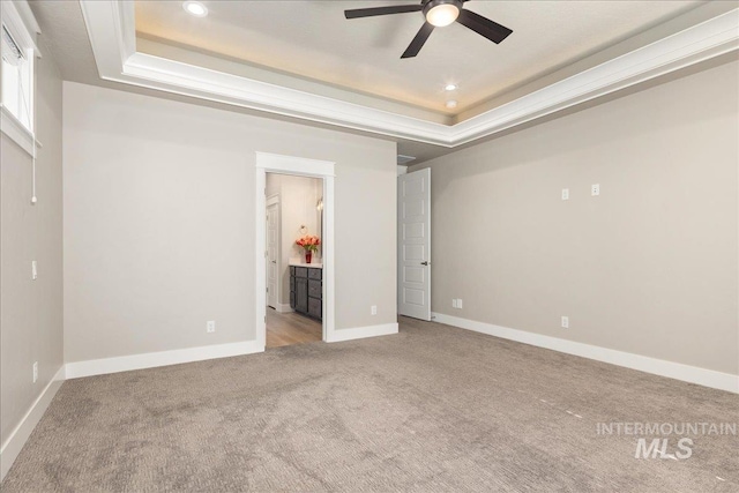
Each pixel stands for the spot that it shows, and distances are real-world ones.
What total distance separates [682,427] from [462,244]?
3.43 metres

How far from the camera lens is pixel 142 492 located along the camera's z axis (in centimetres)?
175

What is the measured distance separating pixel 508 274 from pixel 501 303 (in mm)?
392

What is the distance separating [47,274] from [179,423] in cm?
152

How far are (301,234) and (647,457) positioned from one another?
590 cm

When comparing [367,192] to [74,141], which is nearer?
[74,141]

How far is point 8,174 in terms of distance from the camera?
80.7 inches

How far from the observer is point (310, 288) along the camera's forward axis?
6133 mm

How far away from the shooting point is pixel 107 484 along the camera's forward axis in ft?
5.94

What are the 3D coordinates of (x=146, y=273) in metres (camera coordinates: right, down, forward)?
(-2.12, 0.25, 3.62)

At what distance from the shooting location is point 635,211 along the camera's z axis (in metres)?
3.67

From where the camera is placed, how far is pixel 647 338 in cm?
358

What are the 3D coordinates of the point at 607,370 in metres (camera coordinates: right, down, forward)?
(2.24, 1.16, 3.59)

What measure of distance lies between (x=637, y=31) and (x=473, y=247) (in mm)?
2923

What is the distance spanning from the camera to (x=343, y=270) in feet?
15.7

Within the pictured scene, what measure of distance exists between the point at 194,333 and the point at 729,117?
5116 mm

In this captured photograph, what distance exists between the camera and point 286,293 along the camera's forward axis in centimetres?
696

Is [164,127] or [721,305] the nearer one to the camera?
[721,305]

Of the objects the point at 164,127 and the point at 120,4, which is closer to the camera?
the point at 120,4

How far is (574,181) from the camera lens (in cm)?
420

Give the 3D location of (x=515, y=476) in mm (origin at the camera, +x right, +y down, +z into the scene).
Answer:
(726, 1141, 1896)

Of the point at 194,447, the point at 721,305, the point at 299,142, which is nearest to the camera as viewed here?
the point at 194,447

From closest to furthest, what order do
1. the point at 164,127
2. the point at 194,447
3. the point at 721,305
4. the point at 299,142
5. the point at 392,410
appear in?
the point at 194,447, the point at 392,410, the point at 721,305, the point at 164,127, the point at 299,142
